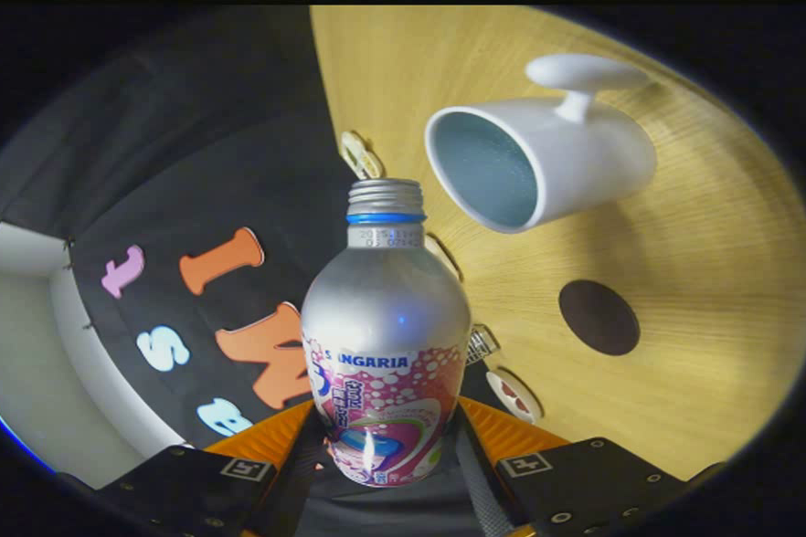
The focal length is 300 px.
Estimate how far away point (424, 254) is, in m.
0.10
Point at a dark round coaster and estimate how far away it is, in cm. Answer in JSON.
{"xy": [598, 317], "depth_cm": 20.0}
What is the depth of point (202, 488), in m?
0.06
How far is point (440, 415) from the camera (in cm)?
11.1
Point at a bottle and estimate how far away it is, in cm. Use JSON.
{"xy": [386, 340], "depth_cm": 9.1}
